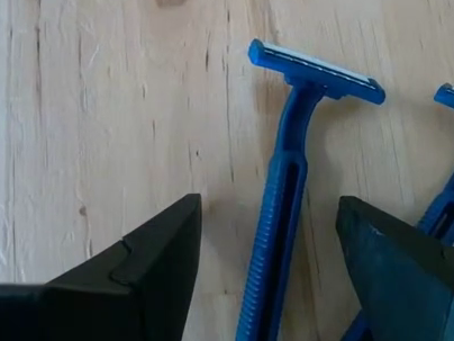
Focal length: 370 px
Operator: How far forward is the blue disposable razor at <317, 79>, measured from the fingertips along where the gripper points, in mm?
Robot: 10
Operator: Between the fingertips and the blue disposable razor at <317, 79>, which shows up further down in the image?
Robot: the fingertips
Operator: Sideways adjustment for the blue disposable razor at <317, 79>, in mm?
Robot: right: 13
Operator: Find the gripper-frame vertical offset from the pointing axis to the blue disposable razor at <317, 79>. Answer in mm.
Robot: up: 40
